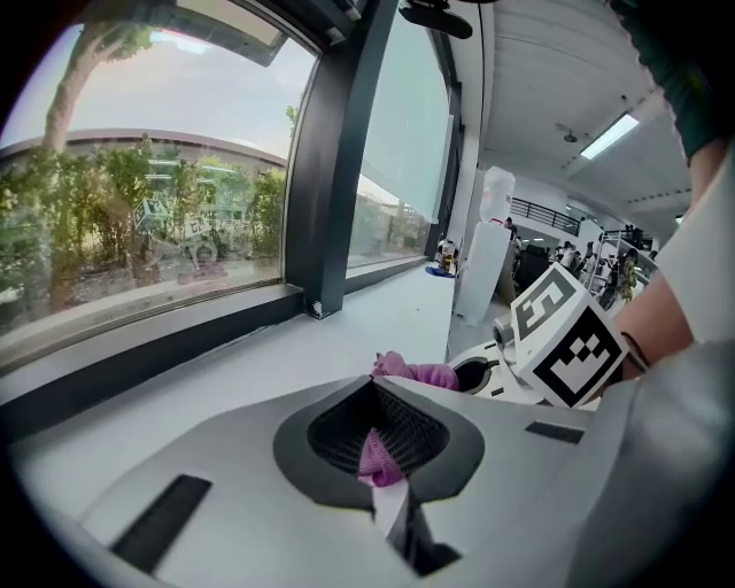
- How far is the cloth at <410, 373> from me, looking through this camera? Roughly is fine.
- ~16 cm.
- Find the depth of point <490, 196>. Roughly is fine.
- ~112 cm.
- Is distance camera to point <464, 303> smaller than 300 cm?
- Yes.
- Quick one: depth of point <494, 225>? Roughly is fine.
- ~115 cm.
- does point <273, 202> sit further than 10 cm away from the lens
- Yes.
